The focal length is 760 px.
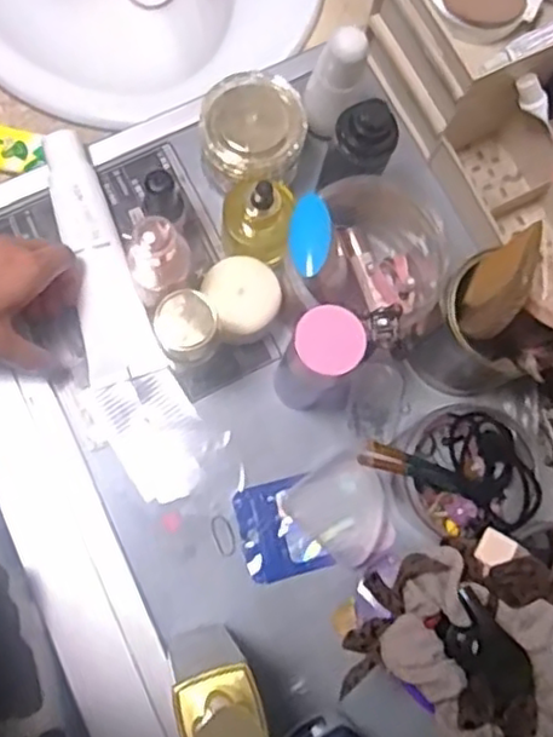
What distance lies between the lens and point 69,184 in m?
0.511

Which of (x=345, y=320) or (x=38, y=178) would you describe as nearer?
(x=345, y=320)

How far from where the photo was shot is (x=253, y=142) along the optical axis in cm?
49.2

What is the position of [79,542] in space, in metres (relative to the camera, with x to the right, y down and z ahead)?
(-0.132, 0.114, 0.522)

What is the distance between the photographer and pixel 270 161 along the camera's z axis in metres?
0.497

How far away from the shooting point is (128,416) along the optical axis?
0.524 meters

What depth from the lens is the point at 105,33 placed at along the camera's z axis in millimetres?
993

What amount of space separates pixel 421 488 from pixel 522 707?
0.575 ft

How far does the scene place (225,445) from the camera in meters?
0.523

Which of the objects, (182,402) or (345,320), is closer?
(345,320)

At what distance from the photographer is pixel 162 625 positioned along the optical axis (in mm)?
503

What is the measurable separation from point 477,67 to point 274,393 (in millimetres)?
249

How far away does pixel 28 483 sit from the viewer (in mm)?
528

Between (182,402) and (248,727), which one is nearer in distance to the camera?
(248,727)

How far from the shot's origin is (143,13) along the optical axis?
98.7cm

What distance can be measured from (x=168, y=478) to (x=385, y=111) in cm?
27.5

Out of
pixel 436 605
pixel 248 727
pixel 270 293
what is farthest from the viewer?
pixel 270 293

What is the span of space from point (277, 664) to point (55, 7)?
862 millimetres

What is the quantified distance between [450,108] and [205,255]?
0.646 ft

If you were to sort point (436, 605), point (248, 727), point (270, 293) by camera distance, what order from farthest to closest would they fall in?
point (270, 293) > point (436, 605) > point (248, 727)

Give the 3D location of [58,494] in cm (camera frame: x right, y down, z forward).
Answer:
(-14.8, 8.4, 52.7)

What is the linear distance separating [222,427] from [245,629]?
12.6 centimetres

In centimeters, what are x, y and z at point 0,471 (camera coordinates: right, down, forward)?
(-19.0, 7.0, 52.9)
